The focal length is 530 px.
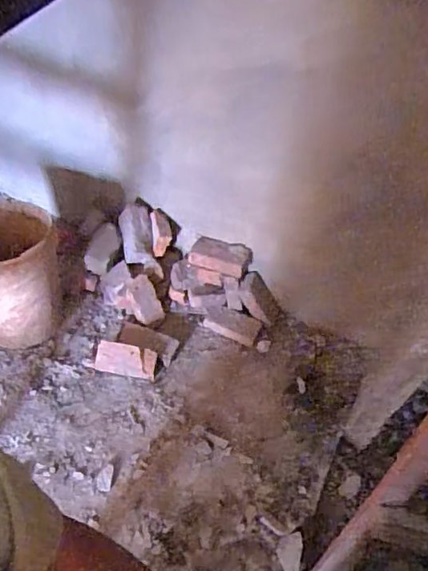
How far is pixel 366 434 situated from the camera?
1512 mm

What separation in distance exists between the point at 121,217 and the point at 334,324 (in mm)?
744

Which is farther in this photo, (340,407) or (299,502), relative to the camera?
(340,407)

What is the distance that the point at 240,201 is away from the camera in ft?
5.365

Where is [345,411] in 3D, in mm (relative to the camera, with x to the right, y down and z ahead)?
(381, 366, 1541)

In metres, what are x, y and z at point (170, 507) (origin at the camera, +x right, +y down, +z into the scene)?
(-0.114, 0.587, 1.338)

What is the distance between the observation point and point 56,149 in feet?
5.684

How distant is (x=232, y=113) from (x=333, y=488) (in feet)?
3.406

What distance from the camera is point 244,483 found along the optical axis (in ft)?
4.543

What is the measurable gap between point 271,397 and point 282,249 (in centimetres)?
44.3

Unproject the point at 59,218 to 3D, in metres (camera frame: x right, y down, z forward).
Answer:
(-0.512, -0.217, 1.776)

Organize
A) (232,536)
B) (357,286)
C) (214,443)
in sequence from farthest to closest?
(357,286) → (214,443) → (232,536)

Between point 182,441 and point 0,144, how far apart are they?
45.00 inches

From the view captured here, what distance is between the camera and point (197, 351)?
5.475 feet

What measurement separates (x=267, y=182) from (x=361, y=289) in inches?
16.11

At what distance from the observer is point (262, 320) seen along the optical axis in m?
1.687

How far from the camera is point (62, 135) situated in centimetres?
168.2

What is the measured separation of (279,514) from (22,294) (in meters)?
0.887

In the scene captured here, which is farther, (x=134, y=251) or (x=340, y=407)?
(x=134, y=251)

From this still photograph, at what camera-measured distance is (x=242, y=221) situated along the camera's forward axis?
1.660m

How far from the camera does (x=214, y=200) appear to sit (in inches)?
65.63

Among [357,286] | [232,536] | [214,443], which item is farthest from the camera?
[357,286]

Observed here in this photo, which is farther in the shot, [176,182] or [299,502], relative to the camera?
[176,182]
